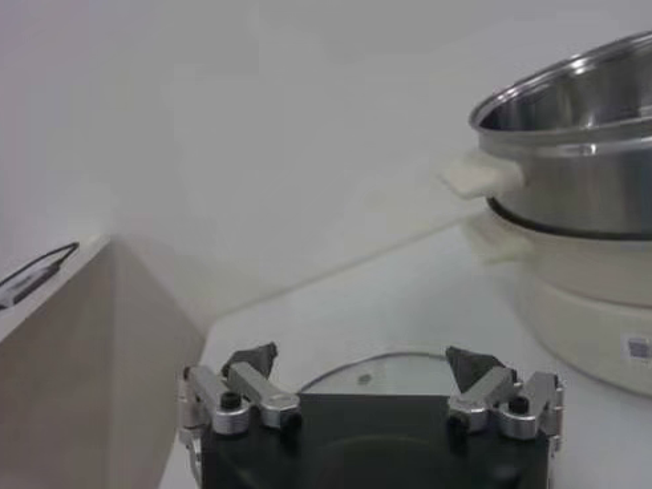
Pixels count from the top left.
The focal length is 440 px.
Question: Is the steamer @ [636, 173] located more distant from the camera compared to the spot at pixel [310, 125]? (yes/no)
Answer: No.

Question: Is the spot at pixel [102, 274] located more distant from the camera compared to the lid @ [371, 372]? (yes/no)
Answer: Yes.

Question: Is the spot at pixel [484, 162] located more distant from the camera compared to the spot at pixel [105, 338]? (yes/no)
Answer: No.

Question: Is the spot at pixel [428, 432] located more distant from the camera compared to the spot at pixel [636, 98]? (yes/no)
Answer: No.

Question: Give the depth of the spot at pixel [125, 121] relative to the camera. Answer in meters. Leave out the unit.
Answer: 0.630

